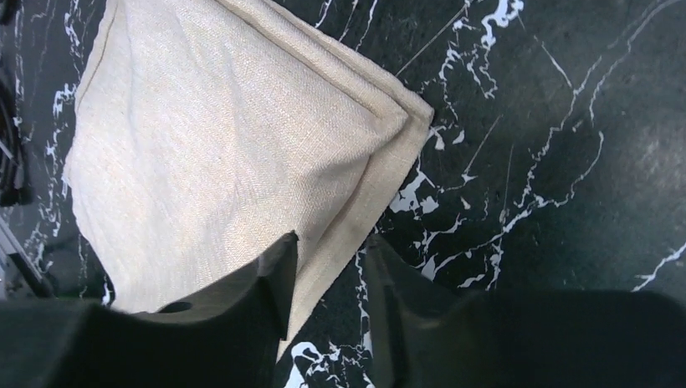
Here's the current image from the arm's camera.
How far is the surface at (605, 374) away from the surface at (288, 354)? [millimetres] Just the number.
204

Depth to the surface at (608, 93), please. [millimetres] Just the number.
117

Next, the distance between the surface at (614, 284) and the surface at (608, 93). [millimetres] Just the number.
65

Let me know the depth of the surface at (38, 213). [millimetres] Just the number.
387

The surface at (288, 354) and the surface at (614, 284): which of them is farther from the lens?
surface at (288, 354)

